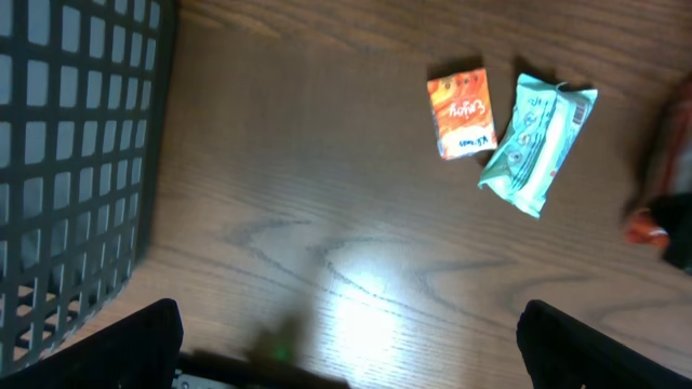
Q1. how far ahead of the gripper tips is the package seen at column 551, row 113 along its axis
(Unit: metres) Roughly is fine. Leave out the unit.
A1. 0.25

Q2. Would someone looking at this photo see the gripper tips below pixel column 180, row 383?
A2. no

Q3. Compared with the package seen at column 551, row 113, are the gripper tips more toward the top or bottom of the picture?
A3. bottom

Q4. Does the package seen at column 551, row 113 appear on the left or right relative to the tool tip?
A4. right

